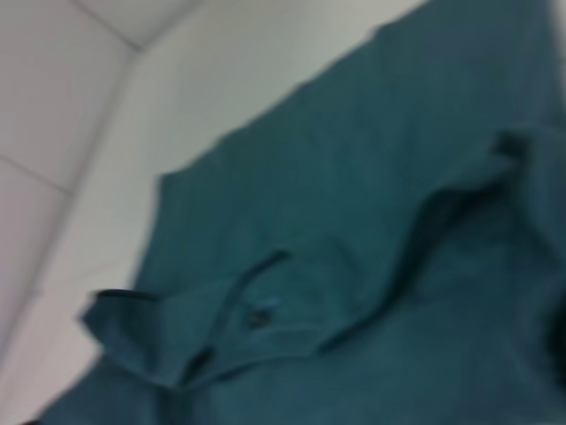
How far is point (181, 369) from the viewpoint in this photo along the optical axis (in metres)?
0.509

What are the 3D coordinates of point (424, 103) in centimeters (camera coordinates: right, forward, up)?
(11.4, 45.3, 9.4)

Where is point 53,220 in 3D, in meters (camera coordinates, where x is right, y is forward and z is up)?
(-0.448, 1.031, -0.010)

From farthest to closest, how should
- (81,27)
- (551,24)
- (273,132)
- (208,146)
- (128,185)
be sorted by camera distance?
1. (81,27)
2. (128,185)
3. (208,146)
4. (273,132)
5. (551,24)

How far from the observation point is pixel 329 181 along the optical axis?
493mm

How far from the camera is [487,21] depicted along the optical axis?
0.446 meters

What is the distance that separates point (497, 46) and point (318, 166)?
18.5 centimetres

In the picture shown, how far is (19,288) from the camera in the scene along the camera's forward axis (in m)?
0.959

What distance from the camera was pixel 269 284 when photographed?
480 millimetres

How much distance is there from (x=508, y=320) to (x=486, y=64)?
0.707 feet

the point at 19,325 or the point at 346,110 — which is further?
the point at 19,325

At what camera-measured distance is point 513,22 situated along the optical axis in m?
0.423

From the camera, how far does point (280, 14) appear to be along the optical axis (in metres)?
0.800

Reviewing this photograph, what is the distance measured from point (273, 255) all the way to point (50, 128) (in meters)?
0.760

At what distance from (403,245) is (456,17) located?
232 mm

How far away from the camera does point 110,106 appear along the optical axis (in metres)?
1.176

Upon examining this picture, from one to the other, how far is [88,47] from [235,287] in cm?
86.2

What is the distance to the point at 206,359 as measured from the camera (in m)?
0.488

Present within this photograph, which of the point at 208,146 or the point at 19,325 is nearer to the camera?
the point at 208,146

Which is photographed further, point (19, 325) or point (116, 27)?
point (116, 27)

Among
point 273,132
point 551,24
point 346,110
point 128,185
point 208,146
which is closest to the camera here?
point 551,24

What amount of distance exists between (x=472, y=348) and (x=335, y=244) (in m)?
0.158

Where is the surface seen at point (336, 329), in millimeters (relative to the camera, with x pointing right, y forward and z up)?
(36, 394, -84)
